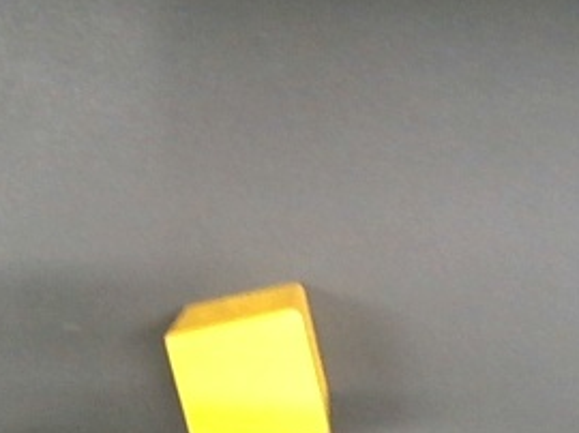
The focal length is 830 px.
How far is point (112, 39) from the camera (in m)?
0.33
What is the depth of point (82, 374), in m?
0.35
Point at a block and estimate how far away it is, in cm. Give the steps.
Location: (241, 350)
Opposite edges: (179, 390), (320, 359)
Size in pixels = √((320 − 179)² + (390 − 359)²) = 144 px
Physical size ≈ 5.1 cm
Depth = focal length × physical size ÷ size in pixels = 830 × 5.1 ÷ 144 = 29.4 cm
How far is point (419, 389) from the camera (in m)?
0.34
